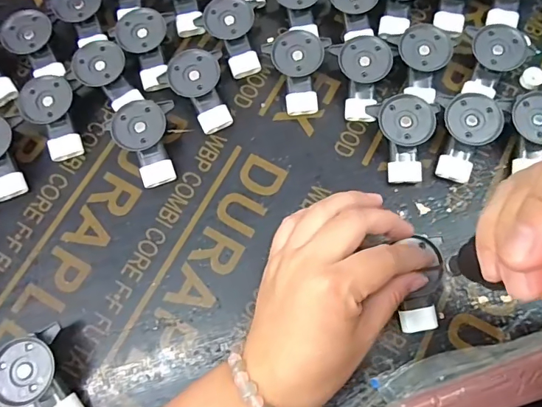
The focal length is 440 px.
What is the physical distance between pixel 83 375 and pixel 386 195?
266mm

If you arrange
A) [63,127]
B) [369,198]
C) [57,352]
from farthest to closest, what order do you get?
[63,127], [57,352], [369,198]

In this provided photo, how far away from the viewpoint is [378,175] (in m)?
0.353

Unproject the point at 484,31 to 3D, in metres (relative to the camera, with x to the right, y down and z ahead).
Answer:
(0.176, -0.142, 0.348)

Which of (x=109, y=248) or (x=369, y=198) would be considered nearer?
(x=369, y=198)

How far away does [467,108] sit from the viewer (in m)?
0.334

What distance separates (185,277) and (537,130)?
293 mm

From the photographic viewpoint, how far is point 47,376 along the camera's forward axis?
30.7 cm

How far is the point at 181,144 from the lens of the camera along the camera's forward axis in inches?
14.81

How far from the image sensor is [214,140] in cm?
37.3

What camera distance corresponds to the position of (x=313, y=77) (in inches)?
14.90

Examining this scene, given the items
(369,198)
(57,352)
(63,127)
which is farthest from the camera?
(63,127)

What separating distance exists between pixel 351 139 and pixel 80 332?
0.260 metres

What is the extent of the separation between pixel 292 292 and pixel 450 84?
242mm

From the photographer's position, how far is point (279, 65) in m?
0.360

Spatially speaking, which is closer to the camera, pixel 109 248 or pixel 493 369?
pixel 493 369

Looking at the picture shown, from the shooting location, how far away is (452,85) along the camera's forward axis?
368 mm

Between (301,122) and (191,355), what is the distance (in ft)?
0.672

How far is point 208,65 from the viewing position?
364 mm

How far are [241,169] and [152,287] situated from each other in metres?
0.116

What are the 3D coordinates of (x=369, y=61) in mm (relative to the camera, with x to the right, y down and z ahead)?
(82, -118, 354)

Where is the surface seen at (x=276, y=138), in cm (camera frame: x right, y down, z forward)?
(0.5, -5.6, 36.9)
